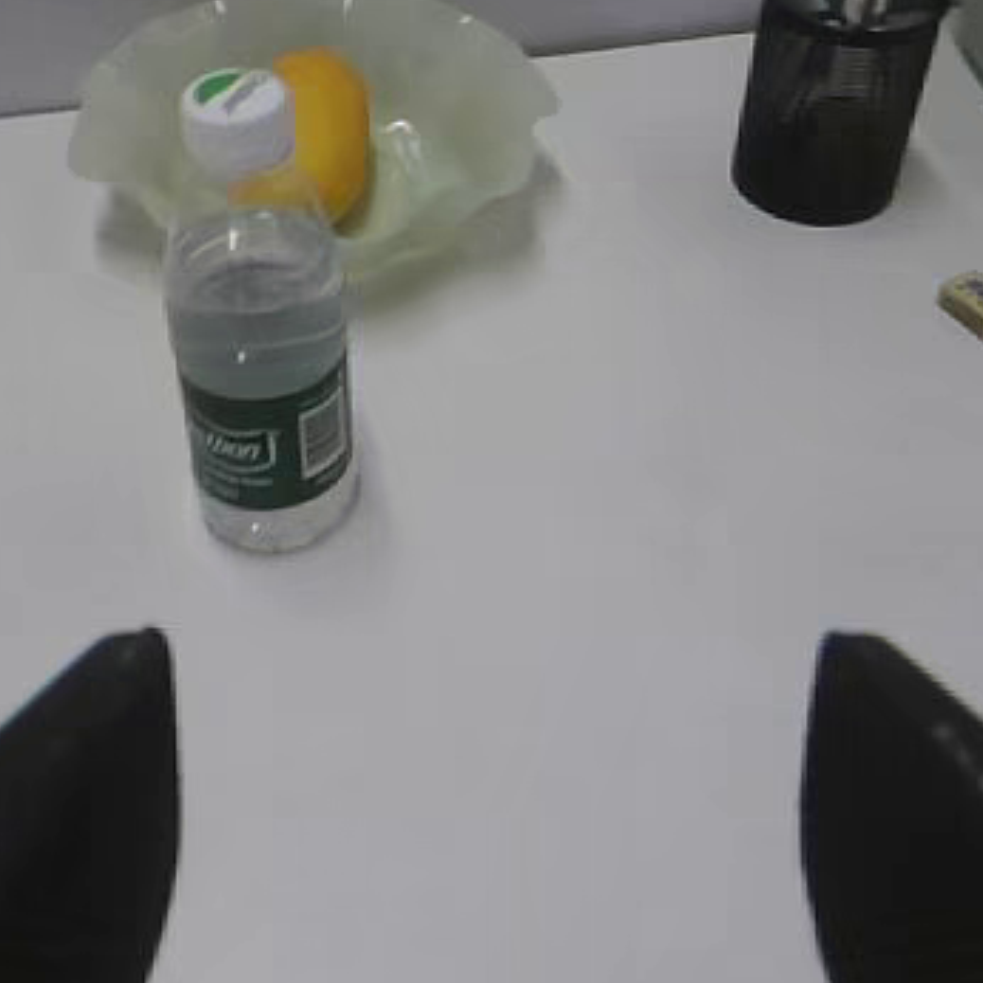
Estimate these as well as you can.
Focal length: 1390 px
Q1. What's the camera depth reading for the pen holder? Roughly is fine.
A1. About 61 cm

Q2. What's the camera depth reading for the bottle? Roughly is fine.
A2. About 43 cm

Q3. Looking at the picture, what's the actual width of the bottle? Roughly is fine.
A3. About 5 cm

